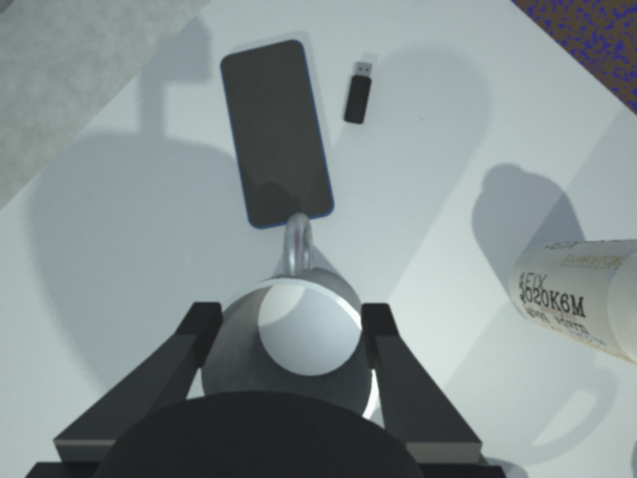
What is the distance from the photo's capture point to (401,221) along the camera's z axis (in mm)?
261

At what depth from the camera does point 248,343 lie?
0.23 m

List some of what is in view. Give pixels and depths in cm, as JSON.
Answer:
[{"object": "phone", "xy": [277, 134], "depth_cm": 26.3}, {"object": "mug", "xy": [294, 334], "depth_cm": 26.0}, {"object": "USB stick", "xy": [358, 94], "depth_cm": 25.7}]

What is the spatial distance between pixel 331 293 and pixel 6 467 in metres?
0.34

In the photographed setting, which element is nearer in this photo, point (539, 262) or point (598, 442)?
point (539, 262)

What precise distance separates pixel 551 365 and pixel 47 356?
40.9cm

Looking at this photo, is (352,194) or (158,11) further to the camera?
(158,11)

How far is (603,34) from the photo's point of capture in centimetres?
44.7

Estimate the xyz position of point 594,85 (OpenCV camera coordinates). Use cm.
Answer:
(21.2, -11.8, 25.3)

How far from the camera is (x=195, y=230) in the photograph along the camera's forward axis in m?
0.27

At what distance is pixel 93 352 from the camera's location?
277 mm

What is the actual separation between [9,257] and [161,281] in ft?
0.46

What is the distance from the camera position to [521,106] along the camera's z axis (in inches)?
10.10

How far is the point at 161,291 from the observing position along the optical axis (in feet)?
0.90

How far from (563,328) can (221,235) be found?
0.809 feet

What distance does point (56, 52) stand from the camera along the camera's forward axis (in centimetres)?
122.3

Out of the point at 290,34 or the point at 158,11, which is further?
the point at 158,11

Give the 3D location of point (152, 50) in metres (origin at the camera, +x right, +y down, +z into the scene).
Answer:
(-0.601, -0.684, 1.193)
